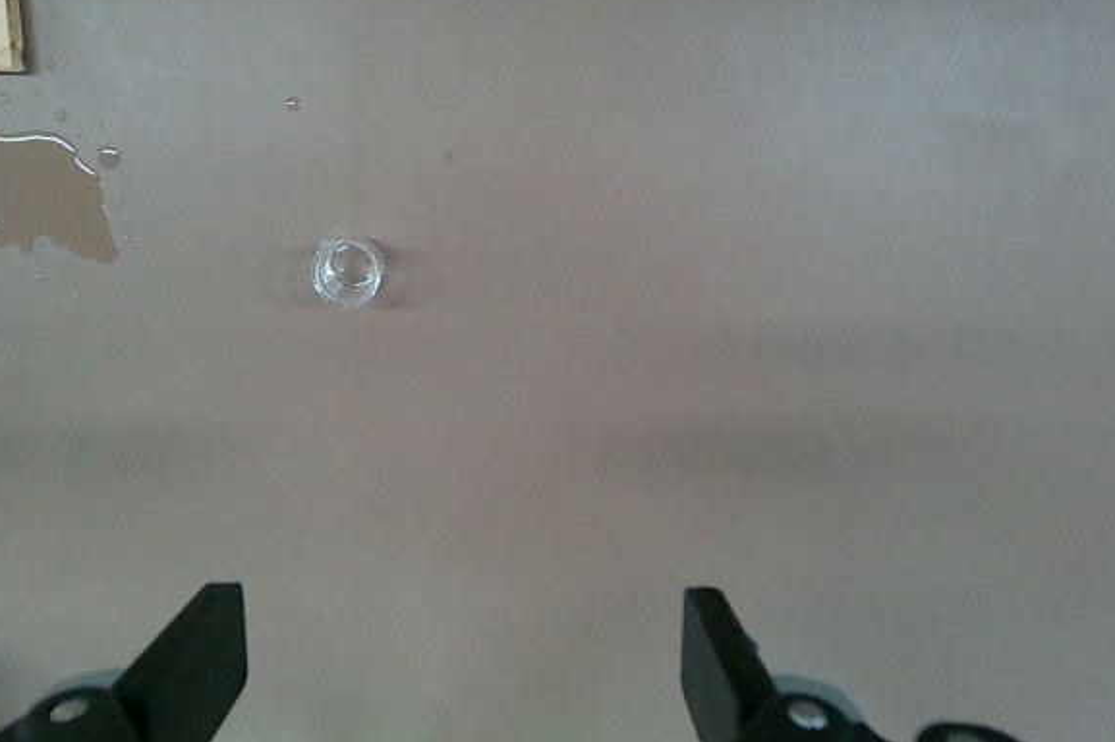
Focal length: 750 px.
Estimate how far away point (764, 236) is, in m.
0.602
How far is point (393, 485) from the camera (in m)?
0.637
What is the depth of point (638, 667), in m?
0.685
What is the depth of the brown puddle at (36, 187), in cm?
58.1
